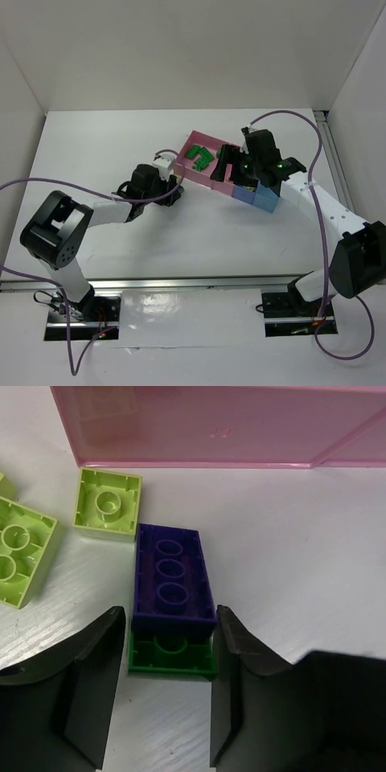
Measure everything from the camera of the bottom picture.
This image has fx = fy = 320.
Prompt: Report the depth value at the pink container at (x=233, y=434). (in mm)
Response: About 160 mm.

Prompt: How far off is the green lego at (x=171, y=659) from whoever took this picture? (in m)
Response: About 0.117 m.

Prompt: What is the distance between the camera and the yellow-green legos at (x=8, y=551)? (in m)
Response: About 0.151 m.

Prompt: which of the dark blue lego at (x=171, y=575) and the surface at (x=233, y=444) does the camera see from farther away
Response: The surface at (x=233, y=444).

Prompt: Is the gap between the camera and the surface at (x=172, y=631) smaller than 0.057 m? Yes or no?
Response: No.

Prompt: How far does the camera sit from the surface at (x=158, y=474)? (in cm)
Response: About 18.7 cm.

